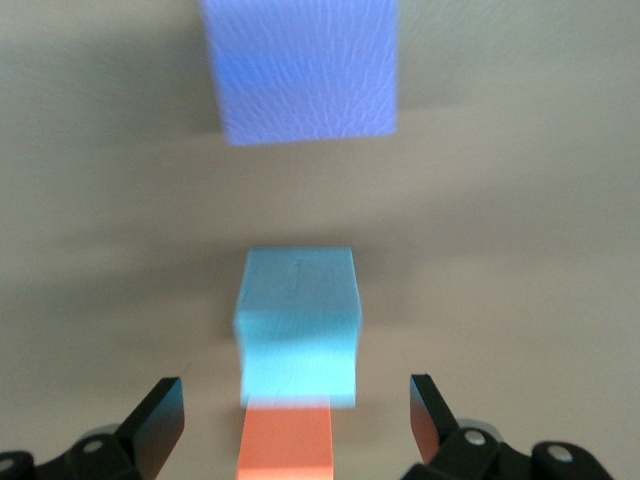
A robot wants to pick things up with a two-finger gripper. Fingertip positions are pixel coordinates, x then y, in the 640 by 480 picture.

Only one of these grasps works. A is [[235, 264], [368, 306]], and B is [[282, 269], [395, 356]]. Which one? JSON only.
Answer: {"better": "A", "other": "slips"}

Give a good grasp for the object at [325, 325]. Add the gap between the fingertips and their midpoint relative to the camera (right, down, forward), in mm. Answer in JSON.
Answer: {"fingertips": [[229, 321], [371, 322]], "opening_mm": 77, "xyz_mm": [-12, 44, 212]}

